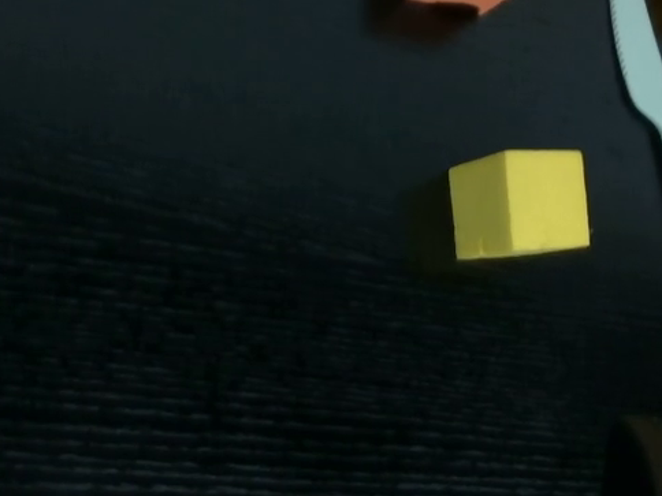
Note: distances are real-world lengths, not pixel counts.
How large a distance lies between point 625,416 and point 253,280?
0.179 metres

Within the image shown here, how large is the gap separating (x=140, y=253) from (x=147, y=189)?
0.073 ft

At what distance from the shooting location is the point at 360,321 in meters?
0.310

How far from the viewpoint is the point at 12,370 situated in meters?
0.257

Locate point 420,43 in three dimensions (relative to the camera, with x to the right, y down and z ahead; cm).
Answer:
(3.6, -8.3, 33.7)

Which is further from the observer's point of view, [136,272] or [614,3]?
[614,3]

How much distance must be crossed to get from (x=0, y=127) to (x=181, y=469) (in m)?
0.124

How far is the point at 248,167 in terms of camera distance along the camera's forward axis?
0.298 metres

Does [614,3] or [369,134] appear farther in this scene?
[614,3]

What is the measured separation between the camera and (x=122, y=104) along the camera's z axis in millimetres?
282

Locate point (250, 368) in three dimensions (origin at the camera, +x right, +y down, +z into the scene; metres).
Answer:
(-0.028, 0.042, 0.289)

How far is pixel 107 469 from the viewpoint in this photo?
0.869ft

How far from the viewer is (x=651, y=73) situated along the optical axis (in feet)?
1.259

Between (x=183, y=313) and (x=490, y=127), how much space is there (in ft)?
0.499

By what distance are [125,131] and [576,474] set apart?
22.6 cm

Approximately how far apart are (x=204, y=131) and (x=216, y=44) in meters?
0.033

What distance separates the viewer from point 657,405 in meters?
0.365

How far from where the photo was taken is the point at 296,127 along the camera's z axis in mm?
309

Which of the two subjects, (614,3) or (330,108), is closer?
(330,108)

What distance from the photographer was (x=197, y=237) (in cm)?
28.7

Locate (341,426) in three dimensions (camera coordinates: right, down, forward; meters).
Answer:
(0.004, 0.066, 0.301)
